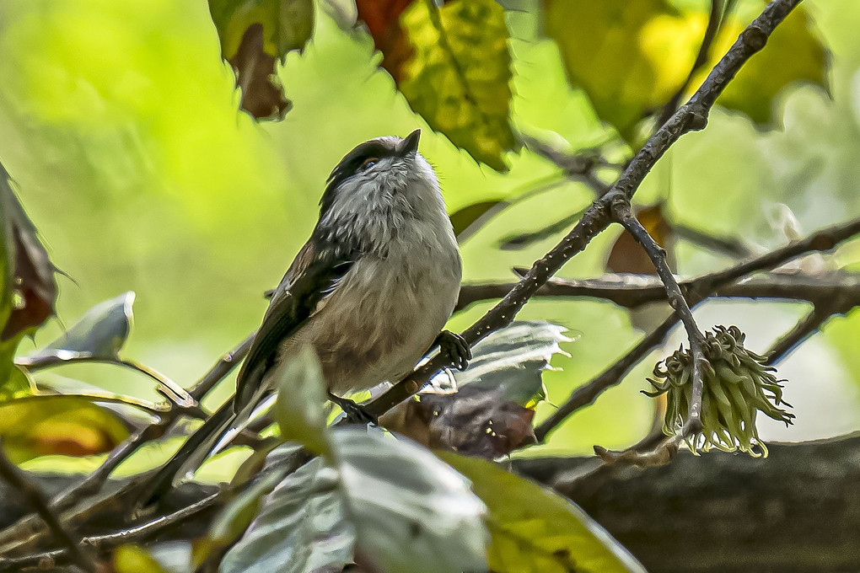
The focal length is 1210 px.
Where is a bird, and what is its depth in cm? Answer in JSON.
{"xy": [352, 295], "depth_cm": 34.6}
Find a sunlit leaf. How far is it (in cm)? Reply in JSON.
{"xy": [485, 394], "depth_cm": 31.7}
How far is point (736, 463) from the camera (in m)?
0.330
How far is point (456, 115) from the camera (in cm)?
30.2
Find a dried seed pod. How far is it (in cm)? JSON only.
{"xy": [722, 393], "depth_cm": 26.5}
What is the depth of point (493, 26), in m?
0.303
